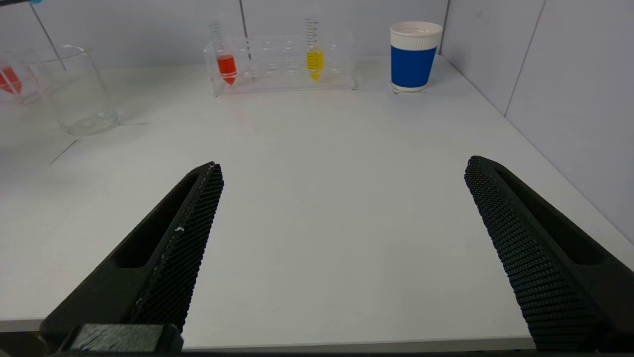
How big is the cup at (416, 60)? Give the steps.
Actual span ≈ 11.0 cm
Opposite edges: (416, 21), (416, 91)
Span in pixels = 91 − 21 = 70 px
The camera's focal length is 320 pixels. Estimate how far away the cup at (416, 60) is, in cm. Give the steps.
Distance = focal length × actual span ÷ span in pixels = 320 × 11.0 ÷ 70 = 50.3 cm
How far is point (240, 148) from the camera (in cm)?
40.5
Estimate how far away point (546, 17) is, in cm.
35.8
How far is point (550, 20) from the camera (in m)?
0.353
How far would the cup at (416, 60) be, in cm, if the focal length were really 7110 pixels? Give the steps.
Distance = focal length × actual span ÷ span in pixels = 7110 × 11.0 ÷ 70 = 1117.3 cm
